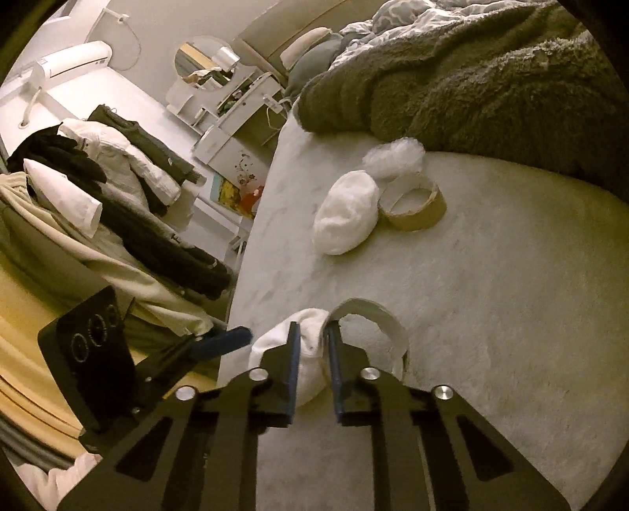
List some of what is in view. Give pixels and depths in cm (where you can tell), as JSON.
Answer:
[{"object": "white dresser", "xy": [236, 134], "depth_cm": 143.7}, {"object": "rack", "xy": [98, 197]}]

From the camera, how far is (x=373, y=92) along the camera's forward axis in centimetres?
20.5

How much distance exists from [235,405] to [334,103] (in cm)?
32.4

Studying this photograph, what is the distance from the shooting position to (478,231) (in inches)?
4.92

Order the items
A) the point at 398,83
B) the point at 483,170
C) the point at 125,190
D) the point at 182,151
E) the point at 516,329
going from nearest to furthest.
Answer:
1. the point at 516,329
2. the point at 483,170
3. the point at 398,83
4. the point at 125,190
5. the point at 182,151

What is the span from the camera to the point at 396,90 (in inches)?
7.36

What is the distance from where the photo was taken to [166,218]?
108.4cm

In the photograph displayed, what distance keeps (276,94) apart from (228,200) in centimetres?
79.5

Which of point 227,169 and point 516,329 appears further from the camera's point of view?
point 227,169

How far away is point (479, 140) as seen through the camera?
0.13m

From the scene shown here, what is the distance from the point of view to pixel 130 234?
57.4 centimetres

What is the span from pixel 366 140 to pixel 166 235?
30.47 inches

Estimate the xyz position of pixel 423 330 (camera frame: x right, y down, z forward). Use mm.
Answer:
(62, 37, 123)

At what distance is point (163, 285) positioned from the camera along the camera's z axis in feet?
2.20

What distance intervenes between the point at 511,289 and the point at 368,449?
116 mm

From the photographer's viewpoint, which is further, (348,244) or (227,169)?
(227,169)

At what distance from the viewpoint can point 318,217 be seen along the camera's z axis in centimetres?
19.6

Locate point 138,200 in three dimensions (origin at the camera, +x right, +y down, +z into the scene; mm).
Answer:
(-774, -283, 830)
